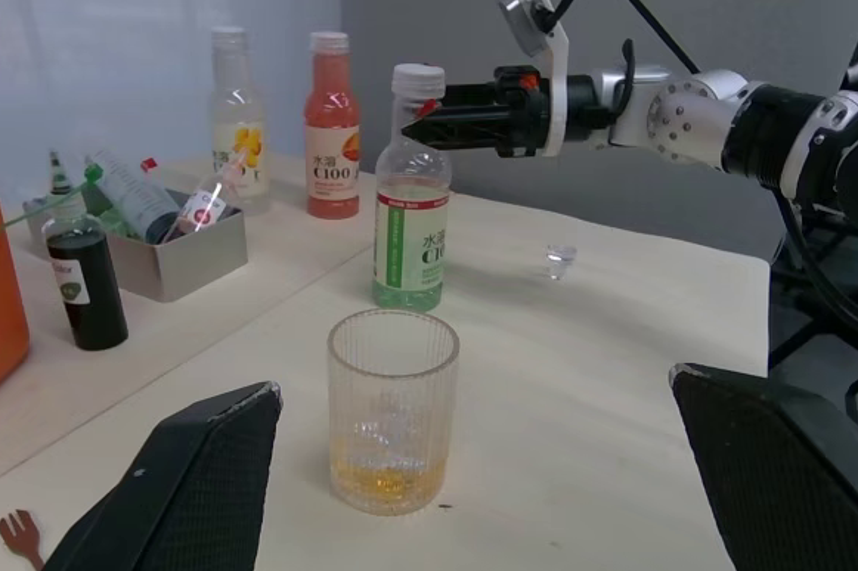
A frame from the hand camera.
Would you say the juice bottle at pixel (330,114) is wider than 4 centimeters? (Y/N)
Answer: Y
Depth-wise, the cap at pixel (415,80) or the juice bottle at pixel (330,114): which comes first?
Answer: The cap
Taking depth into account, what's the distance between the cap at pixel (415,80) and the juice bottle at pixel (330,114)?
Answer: About 24.2 centimeters
